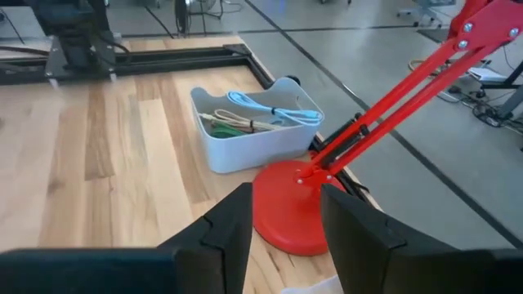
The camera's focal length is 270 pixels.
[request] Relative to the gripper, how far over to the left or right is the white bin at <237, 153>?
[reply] Around 0.047 meters to the left.
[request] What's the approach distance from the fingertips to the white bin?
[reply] Close to 0.271 meters.
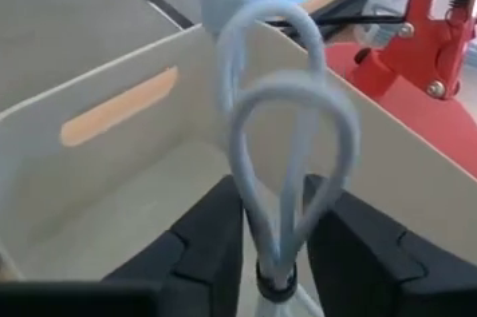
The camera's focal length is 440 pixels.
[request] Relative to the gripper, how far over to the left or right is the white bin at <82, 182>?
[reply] Around 0.079 meters to the left.
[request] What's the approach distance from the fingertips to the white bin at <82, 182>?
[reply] Close to 0.075 meters.
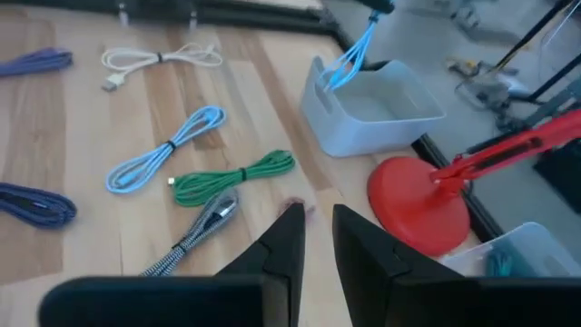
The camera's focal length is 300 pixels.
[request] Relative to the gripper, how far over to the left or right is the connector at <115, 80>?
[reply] Around 0.242 meters to the left.
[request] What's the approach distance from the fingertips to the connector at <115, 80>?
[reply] Close to 0.308 meters.
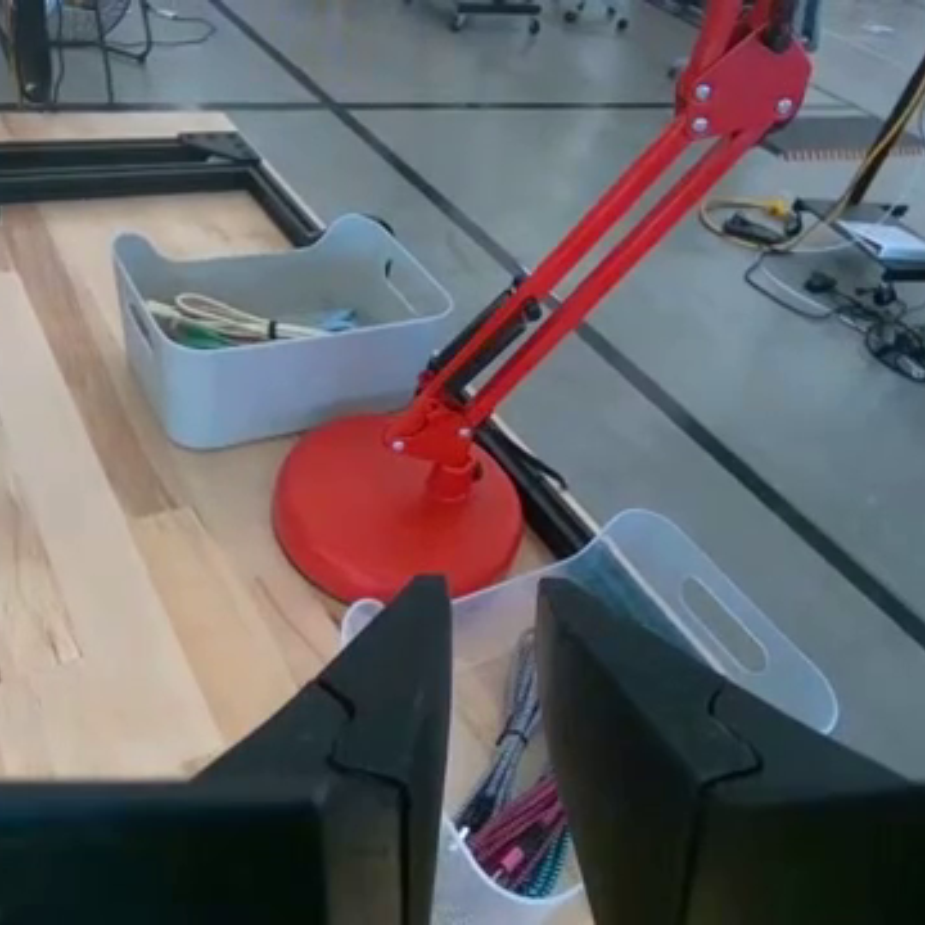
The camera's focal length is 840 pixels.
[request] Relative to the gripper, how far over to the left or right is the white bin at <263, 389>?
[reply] Around 0.101 meters to the left.
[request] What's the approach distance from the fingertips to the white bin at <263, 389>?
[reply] Close to 0.392 meters.
